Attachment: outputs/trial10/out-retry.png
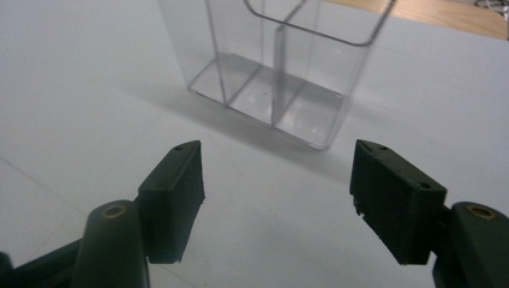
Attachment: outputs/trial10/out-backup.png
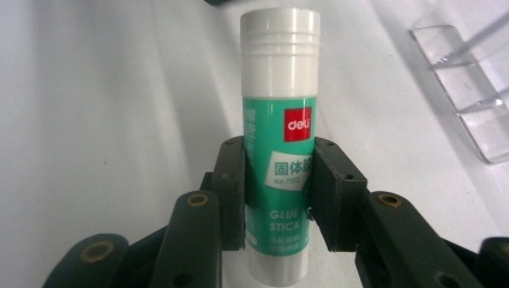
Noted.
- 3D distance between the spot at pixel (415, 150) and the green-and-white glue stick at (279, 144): 14.0 cm
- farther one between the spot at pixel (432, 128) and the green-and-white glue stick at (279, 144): The spot at pixel (432, 128)
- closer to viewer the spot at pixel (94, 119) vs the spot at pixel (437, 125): The spot at pixel (94, 119)
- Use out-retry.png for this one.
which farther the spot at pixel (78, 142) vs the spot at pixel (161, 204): The spot at pixel (78, 142)
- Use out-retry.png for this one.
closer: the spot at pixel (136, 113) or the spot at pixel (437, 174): The spot at pixel (437, 174)
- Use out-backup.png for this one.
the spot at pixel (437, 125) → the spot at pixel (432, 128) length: 0.6 cm
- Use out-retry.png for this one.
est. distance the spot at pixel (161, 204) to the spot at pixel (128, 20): 28.5 cm
